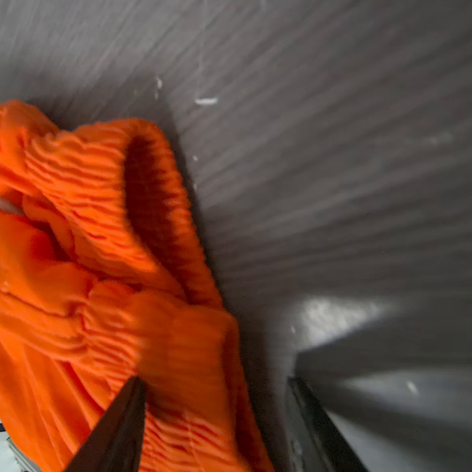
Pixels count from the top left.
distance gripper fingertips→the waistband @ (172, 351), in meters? Around 0.018m.
